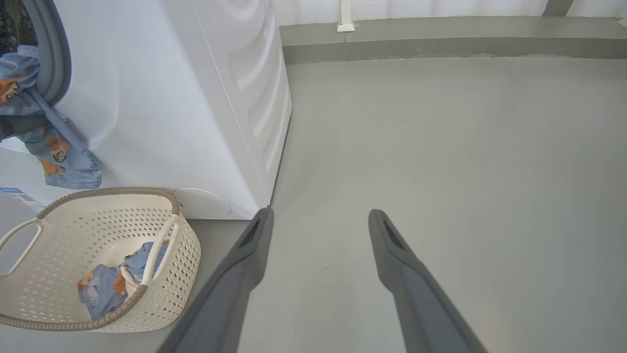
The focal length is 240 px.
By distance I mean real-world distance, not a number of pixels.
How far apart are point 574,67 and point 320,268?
100.4 centimetres

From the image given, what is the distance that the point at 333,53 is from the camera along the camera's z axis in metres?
0.844

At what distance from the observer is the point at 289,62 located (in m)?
0.878

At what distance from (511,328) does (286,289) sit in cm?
32.5

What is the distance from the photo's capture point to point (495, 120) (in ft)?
1.937

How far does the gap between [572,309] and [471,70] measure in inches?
27.61

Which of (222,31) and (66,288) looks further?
(66,288)

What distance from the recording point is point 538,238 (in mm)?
390

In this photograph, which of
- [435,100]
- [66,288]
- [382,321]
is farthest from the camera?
[435,100]

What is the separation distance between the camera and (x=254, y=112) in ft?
1.343

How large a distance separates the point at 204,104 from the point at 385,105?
0.545 m

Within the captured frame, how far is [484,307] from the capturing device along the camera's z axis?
33.7 cm

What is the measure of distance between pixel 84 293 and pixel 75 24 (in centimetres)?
46.0

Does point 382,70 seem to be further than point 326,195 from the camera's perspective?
Yes

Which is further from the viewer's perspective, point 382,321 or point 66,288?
point 66,288

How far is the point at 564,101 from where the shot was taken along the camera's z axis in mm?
608

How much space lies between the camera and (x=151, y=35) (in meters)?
0.219

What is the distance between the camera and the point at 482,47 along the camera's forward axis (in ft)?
2.583

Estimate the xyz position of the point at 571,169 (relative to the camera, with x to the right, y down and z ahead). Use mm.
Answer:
(534, -15, 468)

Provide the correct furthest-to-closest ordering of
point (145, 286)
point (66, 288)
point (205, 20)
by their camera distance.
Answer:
point (66, 288) → point (145, 286) → point (205, 20)

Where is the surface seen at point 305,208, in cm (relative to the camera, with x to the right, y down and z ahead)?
(-1.3, 6.5, 49.3)

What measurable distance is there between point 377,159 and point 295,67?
0.551 m

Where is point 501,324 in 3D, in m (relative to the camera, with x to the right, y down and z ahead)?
(0.263, 0.205, 0.320)
